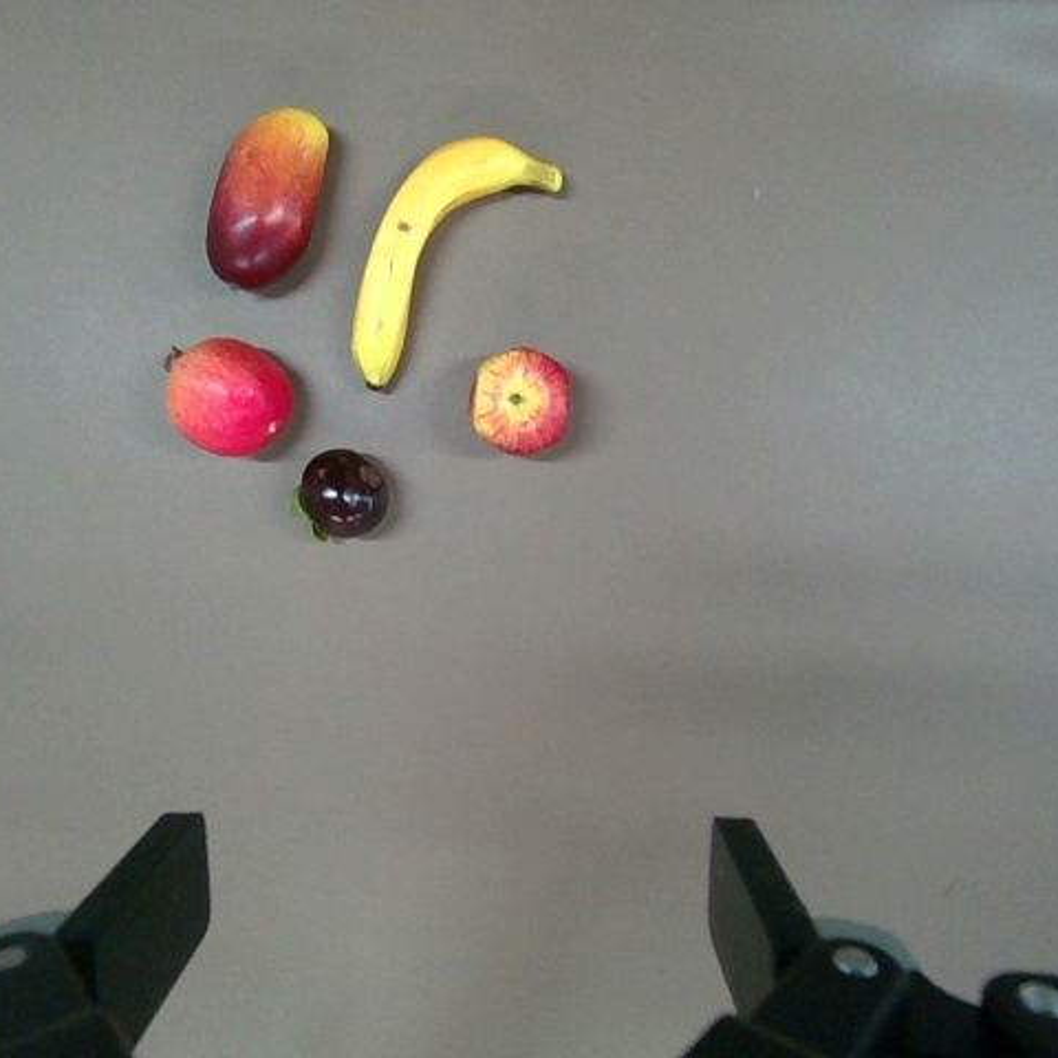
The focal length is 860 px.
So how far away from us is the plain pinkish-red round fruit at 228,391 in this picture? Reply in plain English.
It's roughly 21.4 inches from the lens.
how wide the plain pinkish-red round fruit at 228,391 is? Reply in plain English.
3.2 inches wide.
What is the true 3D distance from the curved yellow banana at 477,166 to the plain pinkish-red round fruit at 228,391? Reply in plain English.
I'd say 8.6 inches.
